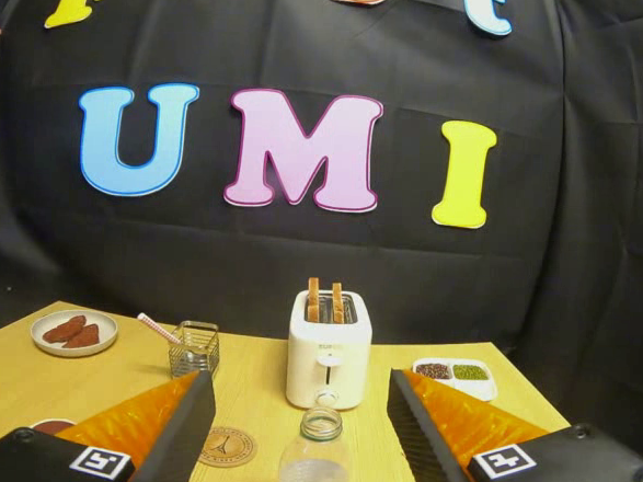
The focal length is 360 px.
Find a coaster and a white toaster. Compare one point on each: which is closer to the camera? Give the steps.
Coaster: at (231, 447), depth ≈ 38.7 cm
White toaster: at (328, 345), depth ≈ 47.3 cm
Compare the depths: 38.7 < 47.3
Closer: coaster
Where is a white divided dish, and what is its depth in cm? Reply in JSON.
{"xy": [479, 389], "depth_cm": 52.4}
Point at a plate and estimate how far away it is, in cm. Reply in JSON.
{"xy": [56, 318], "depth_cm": 65.5}
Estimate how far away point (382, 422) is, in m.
0.467
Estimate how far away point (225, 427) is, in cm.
43.3
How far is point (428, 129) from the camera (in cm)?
80.7
